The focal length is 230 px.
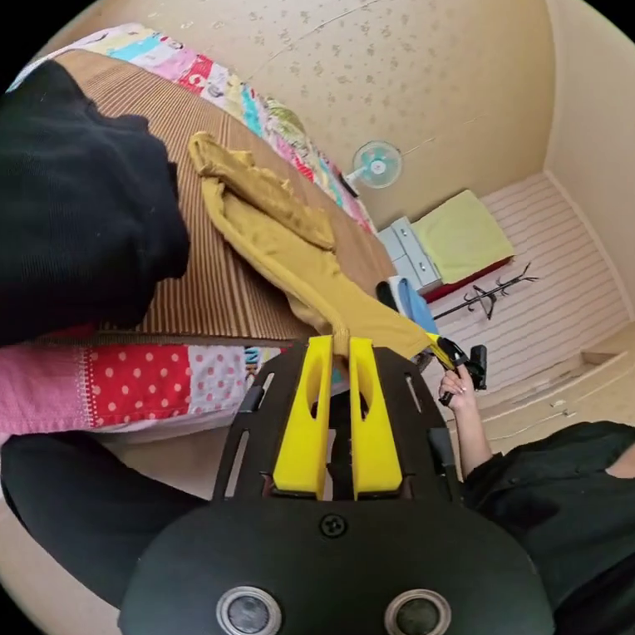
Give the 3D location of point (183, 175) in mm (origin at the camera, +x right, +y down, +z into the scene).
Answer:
(-232, -244, 329)

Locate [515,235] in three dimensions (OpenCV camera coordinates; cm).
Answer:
(219.8, -100.6, 198.4)

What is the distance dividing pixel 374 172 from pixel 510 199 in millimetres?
2029

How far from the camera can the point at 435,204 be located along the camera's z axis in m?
2.287

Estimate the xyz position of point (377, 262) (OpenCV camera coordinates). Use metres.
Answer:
(0.301, -0.285, 1.156)

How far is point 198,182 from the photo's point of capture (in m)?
0.353

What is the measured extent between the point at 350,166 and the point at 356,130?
313 millimetres

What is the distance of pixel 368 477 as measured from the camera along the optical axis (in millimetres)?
57

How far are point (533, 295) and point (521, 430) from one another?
69.10 inches

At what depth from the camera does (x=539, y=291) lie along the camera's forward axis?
1.813m

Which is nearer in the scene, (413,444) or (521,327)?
(413,444)

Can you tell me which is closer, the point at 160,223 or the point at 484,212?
the point at 160,223

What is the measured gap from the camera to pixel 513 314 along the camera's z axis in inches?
77.65

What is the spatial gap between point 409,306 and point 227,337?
0.743 m

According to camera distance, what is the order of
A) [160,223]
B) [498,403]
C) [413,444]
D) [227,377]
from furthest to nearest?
1. [498,403]
2. [227,377]
3. [160,223]
4. [413,444]

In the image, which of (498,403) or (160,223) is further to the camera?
(498,403)

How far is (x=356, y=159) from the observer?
4.707 ft

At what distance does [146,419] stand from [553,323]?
3082mm

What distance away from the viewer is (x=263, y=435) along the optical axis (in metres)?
0.071

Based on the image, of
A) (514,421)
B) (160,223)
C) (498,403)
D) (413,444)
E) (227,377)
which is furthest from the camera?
(498,403)

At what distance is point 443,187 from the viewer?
2.055m

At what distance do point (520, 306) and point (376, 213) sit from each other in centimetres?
184.2

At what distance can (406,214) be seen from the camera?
2.371m
